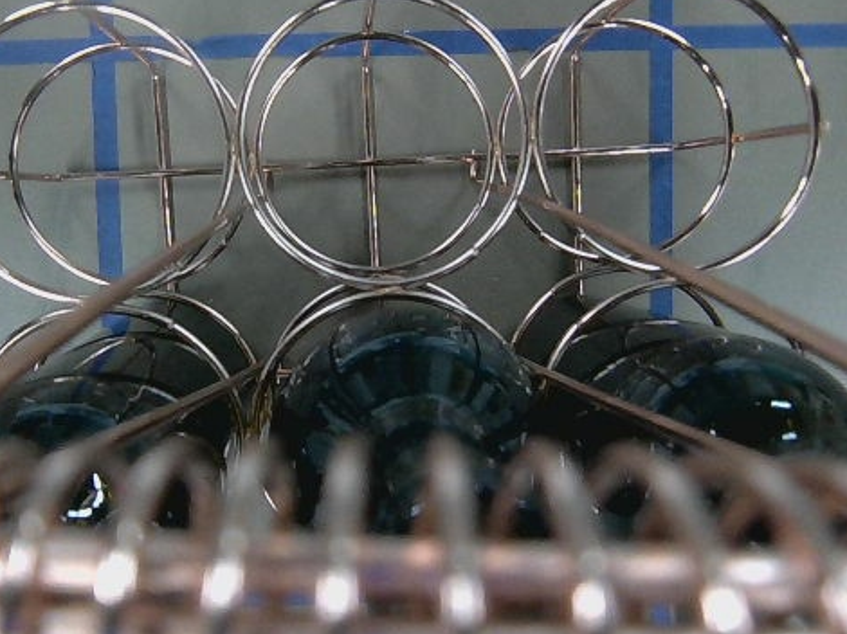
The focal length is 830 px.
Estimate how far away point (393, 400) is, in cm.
18.8
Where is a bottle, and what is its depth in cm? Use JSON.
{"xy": [402, 371], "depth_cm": 19.1}
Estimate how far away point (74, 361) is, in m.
0.25
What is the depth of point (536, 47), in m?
0.35
